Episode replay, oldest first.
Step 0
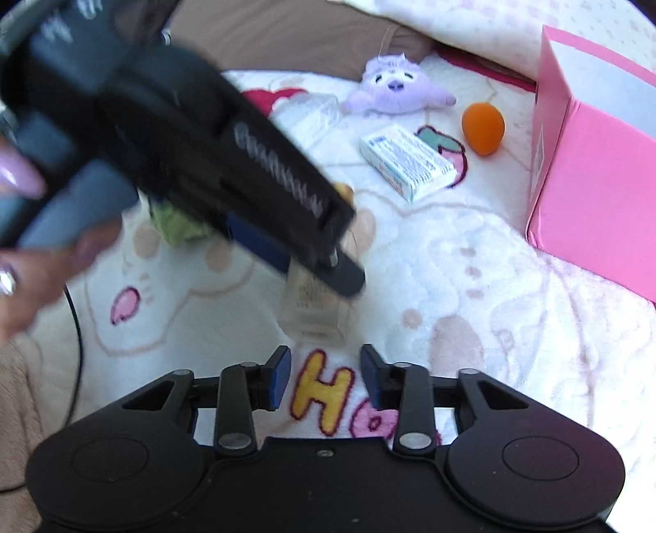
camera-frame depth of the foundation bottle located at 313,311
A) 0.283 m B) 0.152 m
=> B) 0.152 m
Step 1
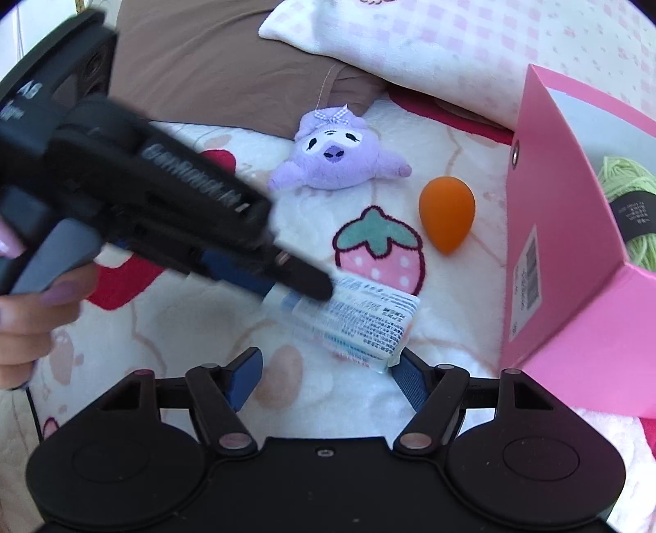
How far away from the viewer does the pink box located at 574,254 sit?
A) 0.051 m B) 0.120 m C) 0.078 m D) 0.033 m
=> C) 0.078 m
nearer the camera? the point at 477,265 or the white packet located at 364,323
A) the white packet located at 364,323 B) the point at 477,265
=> A) the white packet located at 364,323
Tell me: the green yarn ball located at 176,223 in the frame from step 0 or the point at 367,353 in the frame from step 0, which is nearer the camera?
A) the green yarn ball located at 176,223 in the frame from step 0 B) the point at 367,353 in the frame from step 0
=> B) the point at 367,353 in the frame from step 0
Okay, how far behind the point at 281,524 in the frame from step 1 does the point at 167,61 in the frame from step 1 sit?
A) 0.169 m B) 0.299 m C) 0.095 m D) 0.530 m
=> B) 0.299 m
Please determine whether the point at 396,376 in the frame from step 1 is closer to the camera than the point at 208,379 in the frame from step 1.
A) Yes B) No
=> B) No
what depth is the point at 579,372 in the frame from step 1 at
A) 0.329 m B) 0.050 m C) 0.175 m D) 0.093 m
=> D) 0.093 m
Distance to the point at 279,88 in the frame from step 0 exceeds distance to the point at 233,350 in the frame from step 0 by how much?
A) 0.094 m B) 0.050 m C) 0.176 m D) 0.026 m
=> C) 0.176 m
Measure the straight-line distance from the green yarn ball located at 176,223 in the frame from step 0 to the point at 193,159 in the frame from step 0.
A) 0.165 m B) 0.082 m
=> A) 0.165 m
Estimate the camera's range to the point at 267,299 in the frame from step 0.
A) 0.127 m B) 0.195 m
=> B) 0.195 m
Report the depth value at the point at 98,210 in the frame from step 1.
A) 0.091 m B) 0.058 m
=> A) 0.091 m
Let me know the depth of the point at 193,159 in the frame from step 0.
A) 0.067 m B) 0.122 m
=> A) 0.067 m
